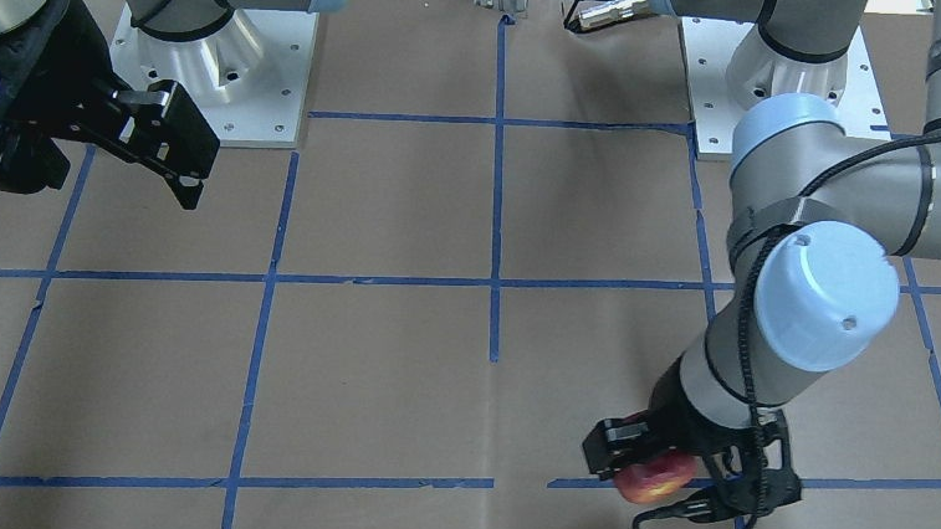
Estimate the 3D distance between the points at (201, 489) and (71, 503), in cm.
12.1
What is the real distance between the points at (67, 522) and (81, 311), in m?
0.242
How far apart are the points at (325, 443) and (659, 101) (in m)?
0.611
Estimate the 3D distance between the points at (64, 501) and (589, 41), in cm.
82.9
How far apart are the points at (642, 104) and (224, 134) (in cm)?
51.7
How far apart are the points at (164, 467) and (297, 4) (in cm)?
51.6
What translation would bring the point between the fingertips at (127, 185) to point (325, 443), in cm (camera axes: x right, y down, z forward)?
5.3, 20.3, 28.9
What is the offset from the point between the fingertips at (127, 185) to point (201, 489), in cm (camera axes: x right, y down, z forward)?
-5.7, 24.4, 25.8
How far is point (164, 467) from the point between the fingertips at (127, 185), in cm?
36.0
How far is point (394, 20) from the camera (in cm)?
116.8
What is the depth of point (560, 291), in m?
0.969
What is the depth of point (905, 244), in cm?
56.1
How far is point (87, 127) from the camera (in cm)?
49.1
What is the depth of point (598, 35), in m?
1.165
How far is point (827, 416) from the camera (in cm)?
90.8
